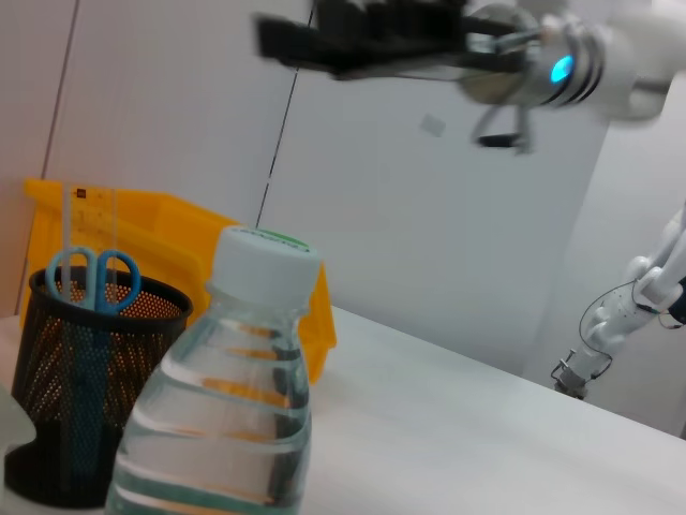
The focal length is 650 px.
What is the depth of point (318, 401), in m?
0.547
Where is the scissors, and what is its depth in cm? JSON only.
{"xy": [93, 300], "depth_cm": 35.8}
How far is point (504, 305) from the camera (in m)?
0.851
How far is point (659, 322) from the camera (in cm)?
217.0
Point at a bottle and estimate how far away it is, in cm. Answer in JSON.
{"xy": [215, 442], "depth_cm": 19.0}
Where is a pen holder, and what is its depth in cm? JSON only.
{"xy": [87, 362], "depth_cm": 31.6}
